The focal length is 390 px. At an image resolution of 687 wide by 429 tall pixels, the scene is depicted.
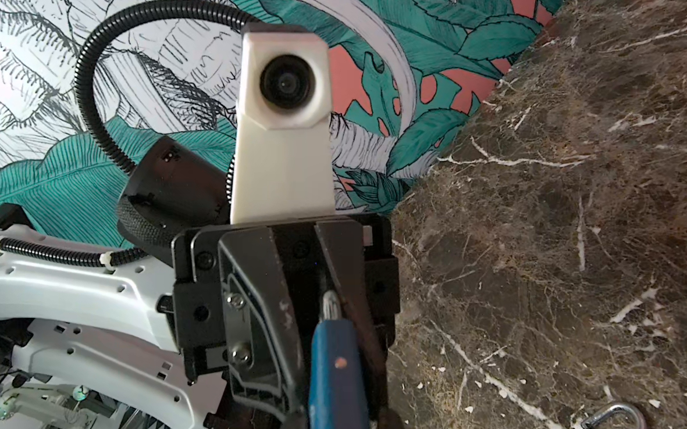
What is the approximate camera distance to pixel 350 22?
645 millimetres

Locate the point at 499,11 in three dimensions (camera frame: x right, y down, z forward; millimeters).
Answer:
(277, -337, 693)

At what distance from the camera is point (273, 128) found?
0.518 feet

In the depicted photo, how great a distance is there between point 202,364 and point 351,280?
0.08 m

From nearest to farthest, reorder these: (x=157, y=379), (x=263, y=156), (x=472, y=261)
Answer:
(x=263, y=156)
(x=157, y=379)
(x=472, y=261)

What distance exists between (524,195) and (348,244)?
0.39 metres

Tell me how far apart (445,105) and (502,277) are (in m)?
0.39

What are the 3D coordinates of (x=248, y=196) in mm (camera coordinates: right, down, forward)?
(-40, -7, 163)

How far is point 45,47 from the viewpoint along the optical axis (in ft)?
1.85

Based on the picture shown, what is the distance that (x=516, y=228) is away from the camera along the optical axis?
0.45m

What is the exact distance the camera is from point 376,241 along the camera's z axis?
7.56 inches

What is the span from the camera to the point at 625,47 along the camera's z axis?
0.48 metres

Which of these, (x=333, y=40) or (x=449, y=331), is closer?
(x=449, y=331)

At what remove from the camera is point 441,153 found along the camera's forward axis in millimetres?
688

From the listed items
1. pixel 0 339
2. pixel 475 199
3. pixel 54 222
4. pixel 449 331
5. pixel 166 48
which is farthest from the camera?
pixel 54 222

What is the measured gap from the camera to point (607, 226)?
36.4 cm

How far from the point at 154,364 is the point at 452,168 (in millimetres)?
483

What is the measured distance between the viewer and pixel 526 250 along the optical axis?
42.0 centimetres

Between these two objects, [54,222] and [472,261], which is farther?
[54,222]

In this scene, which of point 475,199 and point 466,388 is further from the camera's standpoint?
point 475,199

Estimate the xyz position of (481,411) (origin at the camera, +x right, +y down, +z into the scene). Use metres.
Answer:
(0.123, 0.165, 0.356)

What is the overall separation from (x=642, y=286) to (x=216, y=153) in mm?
592

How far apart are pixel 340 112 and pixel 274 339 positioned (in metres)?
0.60
